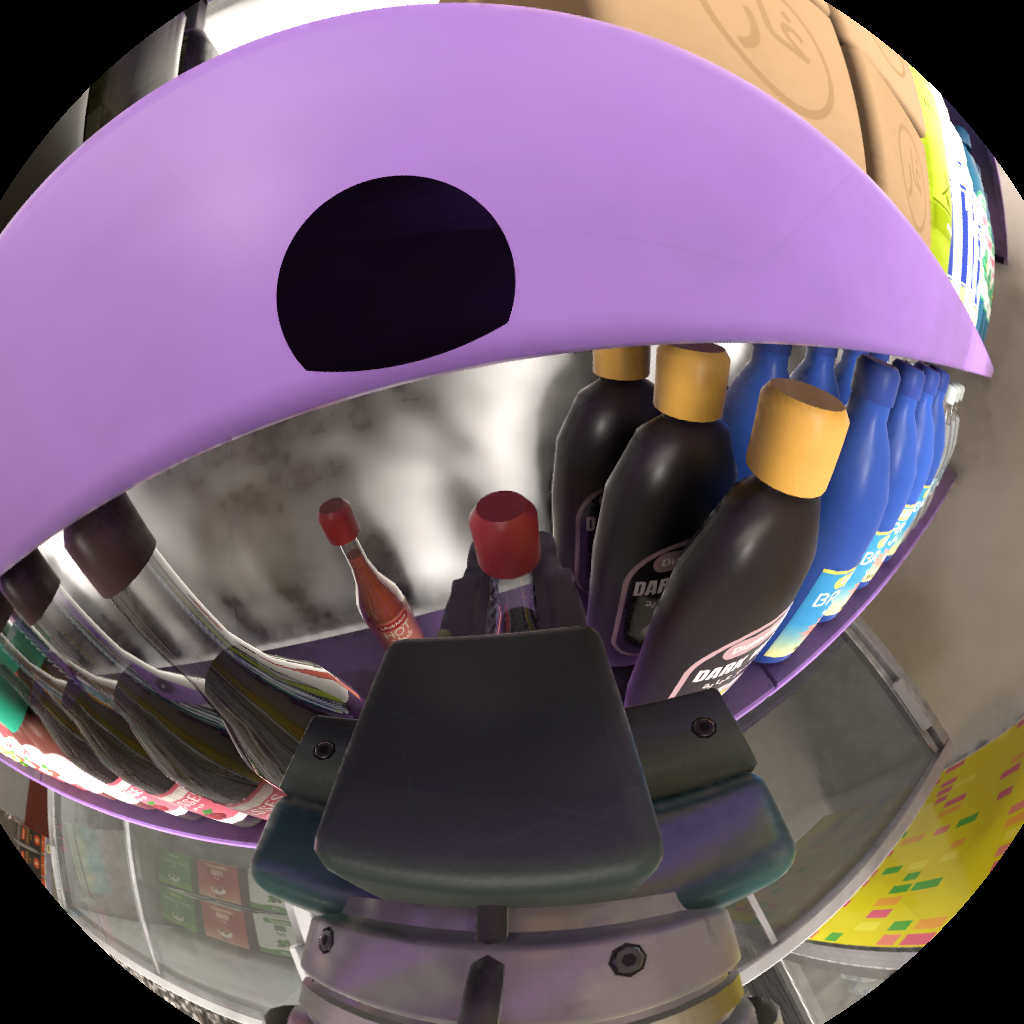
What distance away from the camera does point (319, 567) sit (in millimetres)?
285

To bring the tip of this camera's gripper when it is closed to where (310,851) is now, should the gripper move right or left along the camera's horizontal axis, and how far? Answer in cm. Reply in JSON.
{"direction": "left", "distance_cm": 3.0}

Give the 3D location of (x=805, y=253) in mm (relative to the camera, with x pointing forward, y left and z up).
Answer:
(18, -25, 22)

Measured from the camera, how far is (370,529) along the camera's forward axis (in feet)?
0.918

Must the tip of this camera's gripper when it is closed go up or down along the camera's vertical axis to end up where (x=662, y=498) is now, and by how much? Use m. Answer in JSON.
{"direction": "up", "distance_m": 0.024}

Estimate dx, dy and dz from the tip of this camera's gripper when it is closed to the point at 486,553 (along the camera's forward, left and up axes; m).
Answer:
(-0.056, 0.009, 0.005)

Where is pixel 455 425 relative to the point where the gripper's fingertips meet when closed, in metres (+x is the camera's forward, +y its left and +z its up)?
(0.085, 0.041, 0.080)

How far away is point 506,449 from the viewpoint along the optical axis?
277 millimetres

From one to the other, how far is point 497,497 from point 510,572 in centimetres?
2.4

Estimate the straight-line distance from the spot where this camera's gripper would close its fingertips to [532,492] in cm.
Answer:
14.6

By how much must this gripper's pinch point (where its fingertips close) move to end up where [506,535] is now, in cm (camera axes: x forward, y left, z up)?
(-6.2, 0.2, 1.1)

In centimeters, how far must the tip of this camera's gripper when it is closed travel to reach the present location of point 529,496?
14.6

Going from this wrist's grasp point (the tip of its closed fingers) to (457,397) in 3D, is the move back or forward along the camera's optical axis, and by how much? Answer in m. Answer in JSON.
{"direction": "forward", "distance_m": 0.073}

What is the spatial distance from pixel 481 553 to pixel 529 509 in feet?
0.068

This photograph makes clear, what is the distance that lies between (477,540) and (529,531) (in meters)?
0.016

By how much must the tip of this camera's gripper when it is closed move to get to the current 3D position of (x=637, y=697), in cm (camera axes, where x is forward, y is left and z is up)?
(1.7, -7.3, -9.1)

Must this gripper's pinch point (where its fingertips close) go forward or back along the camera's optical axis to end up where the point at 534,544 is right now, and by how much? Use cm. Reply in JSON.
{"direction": "back", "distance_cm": 5.4}

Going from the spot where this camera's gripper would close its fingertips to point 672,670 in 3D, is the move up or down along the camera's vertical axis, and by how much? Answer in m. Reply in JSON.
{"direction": "down", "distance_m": 0.058}

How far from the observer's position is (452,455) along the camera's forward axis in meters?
0.265

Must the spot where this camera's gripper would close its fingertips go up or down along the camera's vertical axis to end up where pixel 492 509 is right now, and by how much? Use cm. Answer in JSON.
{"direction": "up", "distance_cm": 1.9}
